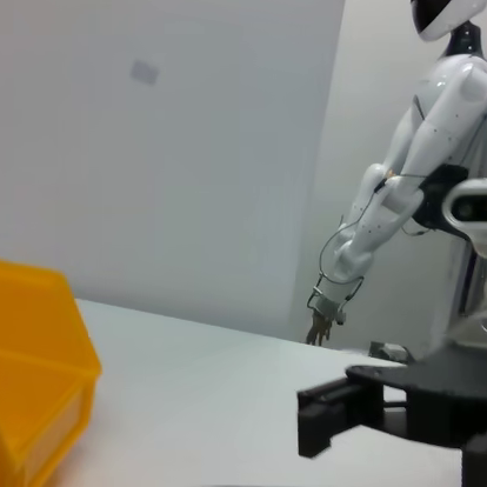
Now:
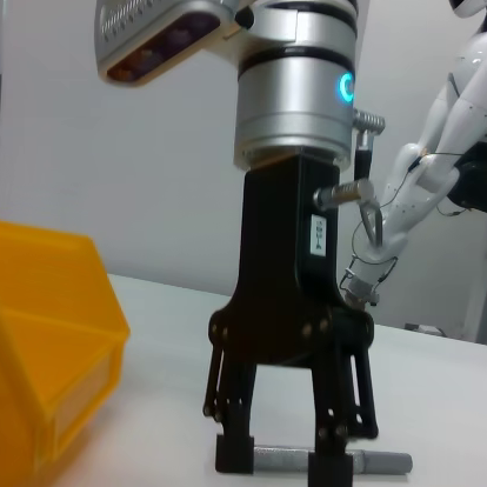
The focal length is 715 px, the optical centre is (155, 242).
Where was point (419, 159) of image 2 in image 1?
[384, 180]
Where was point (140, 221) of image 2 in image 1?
[111, 246]
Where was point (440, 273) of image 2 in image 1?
[405, 291]
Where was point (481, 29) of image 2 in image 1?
[446, 53]
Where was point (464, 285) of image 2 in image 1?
[428, 303]
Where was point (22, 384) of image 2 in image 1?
out of view
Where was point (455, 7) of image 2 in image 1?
[421, 31]
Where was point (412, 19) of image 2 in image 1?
[378, 42]
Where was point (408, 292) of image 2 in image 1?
[374, 309]
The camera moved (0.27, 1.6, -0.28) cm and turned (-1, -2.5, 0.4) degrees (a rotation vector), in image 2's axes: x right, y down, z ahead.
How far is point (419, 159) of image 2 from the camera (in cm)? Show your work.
In image 1: (384, 180)
Lens distortion: small
Without the rotation = (384, 180) rotated by (1, 2.5, -0.4) degrees = (419, 165)
Parallax in y = 165 - 159 = 6 px, too small to triangulate
Depth ≈ 181.9 cm
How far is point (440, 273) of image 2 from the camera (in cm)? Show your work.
In image 1: (405, 291)
Lens distortion: small
Without the rotation = (405, 291) rotated by (1, 2.5, -0.4) degrees = (441, 277)
Parallax in y = 277 - 273 = 4 px, too small to triangulate
Depth ≈ 245.3 cm
